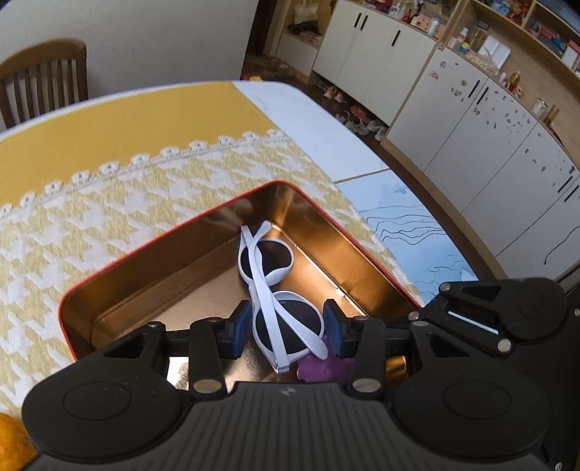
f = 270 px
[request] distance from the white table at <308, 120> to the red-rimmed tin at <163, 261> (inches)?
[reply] 12.8 inches
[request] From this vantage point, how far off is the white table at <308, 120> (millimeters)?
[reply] 394 millimeters
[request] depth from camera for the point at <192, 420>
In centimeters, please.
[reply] 4.7 centimeters
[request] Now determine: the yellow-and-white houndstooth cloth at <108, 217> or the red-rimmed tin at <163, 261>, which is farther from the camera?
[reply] the yellow-and-white houndstooth cloth
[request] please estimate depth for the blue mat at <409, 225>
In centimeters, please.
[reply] 31.7 centimeters
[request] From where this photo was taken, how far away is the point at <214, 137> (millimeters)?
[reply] 304 millimeters
